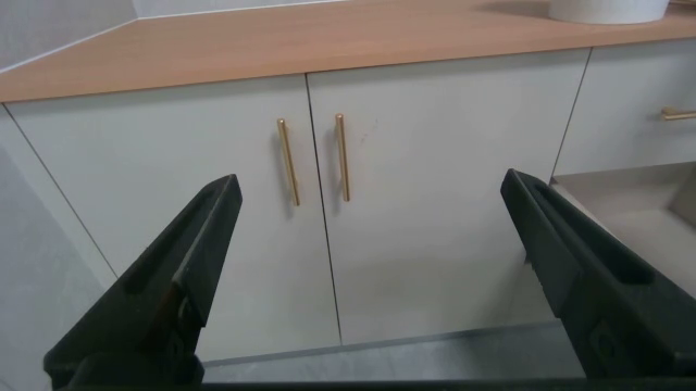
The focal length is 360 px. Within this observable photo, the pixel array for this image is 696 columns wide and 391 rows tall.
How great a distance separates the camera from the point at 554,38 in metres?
0.494

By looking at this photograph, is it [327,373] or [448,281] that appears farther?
[327,373]

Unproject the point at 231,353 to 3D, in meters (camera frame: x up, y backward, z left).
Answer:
(-0.372, -0.868, 0.284)

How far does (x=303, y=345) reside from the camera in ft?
2.893

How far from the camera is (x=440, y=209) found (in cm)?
65.7

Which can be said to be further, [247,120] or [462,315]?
[462,315]

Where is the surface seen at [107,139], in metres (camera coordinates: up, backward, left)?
(0.092, -0.519, 0.354)

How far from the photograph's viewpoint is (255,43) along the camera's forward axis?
1.897ft

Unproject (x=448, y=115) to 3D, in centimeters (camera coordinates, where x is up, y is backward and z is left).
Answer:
(13.3, -54.9, -15.7)

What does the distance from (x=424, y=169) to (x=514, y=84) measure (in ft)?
0.613

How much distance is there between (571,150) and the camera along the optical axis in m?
0.610

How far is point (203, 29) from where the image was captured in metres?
0.735

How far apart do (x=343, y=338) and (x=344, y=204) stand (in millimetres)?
412

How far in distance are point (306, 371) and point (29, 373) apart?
1.934 ft

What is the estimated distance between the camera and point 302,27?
26.93 inches

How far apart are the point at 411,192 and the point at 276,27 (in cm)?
42.1

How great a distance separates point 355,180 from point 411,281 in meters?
0.296

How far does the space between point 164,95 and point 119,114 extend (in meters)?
0.075

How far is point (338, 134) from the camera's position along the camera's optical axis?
52.4 cm

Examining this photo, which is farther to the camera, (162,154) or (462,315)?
(462,315)

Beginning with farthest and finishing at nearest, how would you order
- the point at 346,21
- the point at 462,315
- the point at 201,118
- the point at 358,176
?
the point at 462,315 → the point at 346,21 → the point at 358,176 → the point at 201,118

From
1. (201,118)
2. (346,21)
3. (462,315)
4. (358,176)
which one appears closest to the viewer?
(201,118)

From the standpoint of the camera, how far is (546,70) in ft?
1.705
